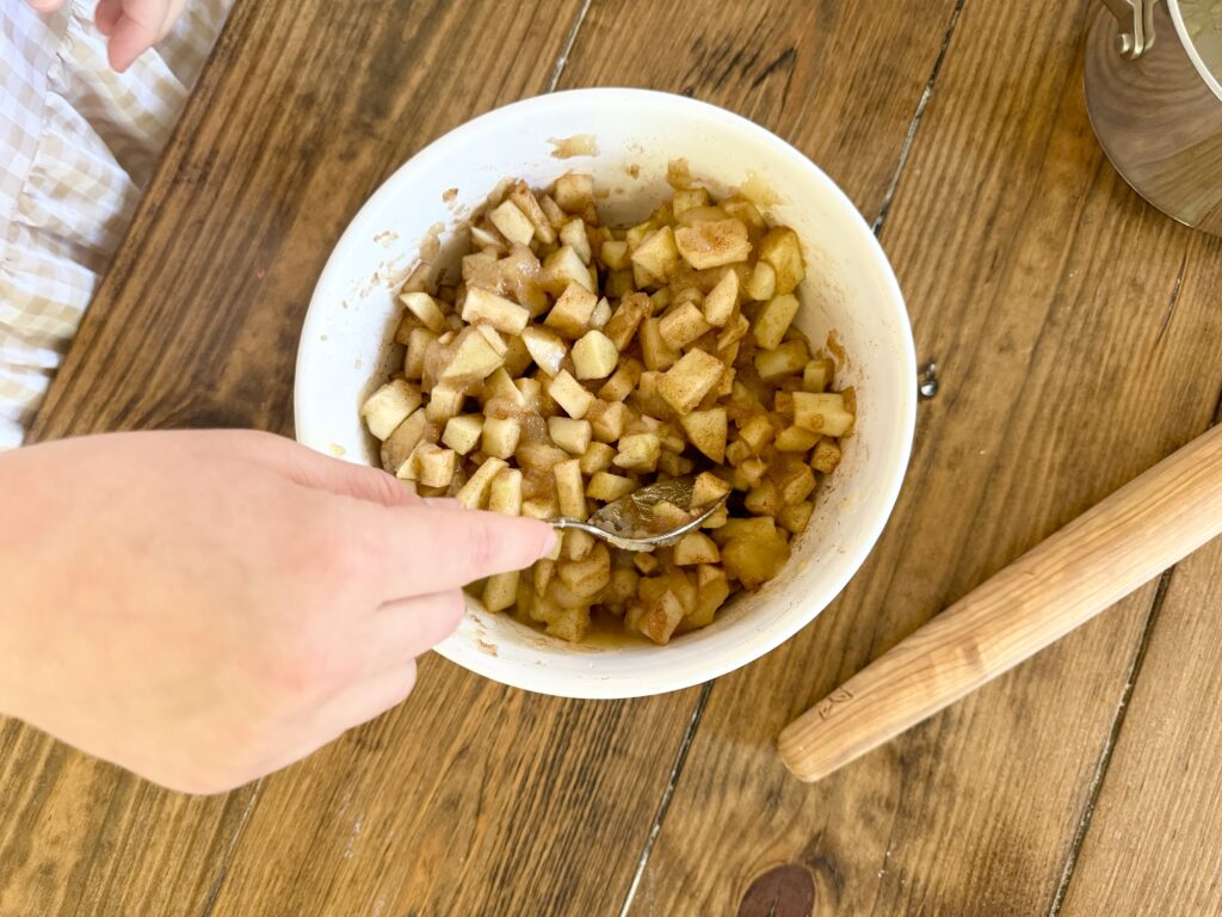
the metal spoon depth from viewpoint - 54.3 cm
